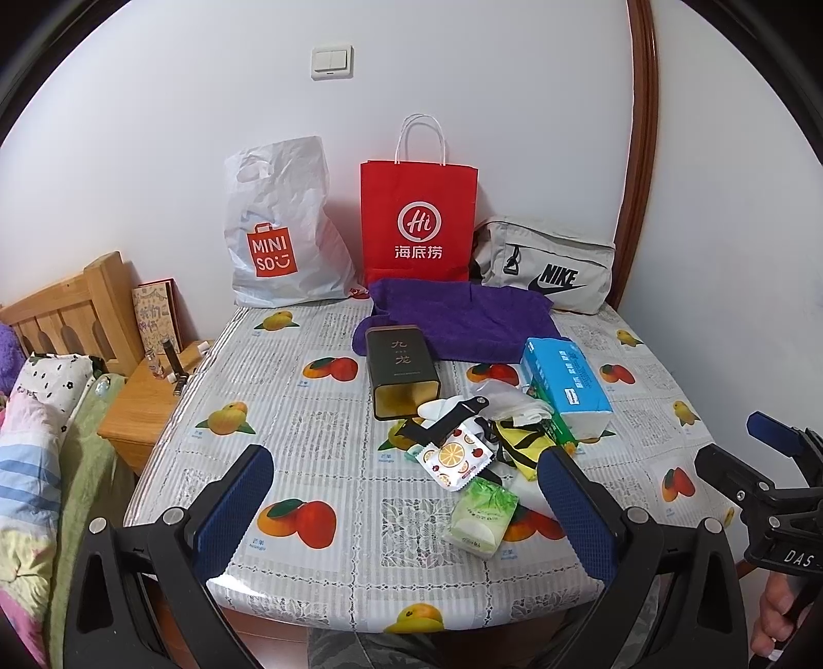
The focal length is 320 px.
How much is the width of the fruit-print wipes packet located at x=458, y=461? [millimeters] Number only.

65

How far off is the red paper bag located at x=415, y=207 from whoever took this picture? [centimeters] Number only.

56.4

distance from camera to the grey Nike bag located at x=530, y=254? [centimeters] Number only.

61.2

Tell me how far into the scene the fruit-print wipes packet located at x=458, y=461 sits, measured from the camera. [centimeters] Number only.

32.0

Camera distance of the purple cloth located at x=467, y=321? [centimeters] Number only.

57.8

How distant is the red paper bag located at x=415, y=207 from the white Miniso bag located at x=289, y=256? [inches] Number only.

10.0

